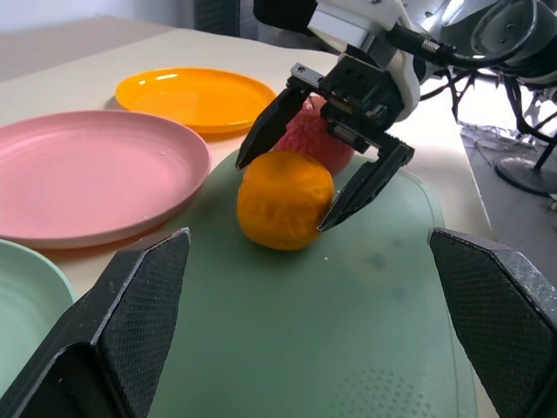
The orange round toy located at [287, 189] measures 57 millimetres across.
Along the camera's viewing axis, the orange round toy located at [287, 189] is 212 millimetres out.
